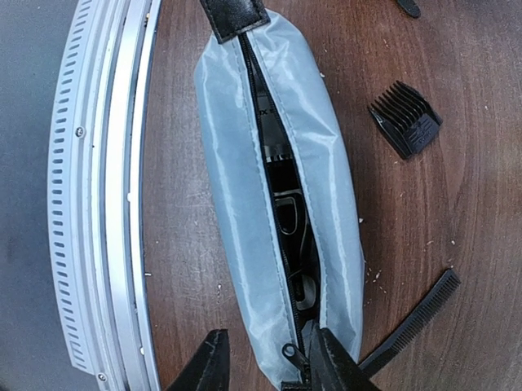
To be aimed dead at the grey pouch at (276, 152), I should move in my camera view up.
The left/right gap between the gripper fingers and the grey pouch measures 3 millimeters right.
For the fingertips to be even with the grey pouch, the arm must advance 64 millimeters.
